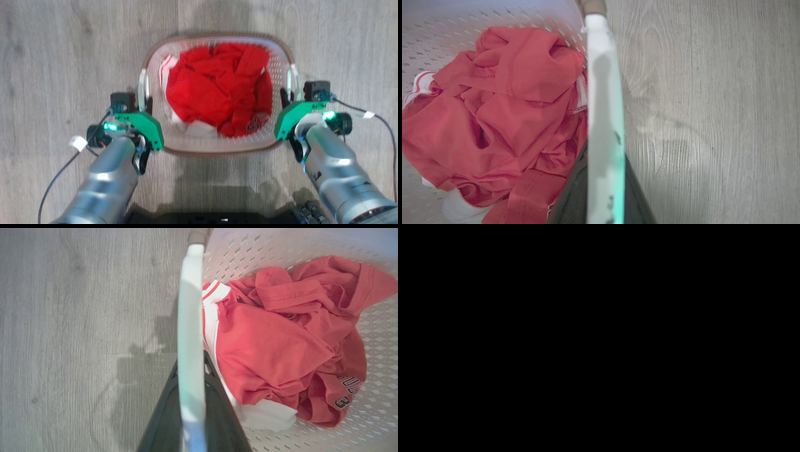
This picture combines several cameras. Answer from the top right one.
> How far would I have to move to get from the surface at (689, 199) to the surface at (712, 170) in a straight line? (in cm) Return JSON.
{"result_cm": 6.2}
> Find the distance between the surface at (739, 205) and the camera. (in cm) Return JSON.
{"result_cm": 23.5}
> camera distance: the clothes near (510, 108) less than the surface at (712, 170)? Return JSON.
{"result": true}
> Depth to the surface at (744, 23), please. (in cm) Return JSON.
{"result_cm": 26.0}
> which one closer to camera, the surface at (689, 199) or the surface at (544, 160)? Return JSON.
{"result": "surface at (544, 160)"}
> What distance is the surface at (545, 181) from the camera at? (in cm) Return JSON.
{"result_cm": 15.0}
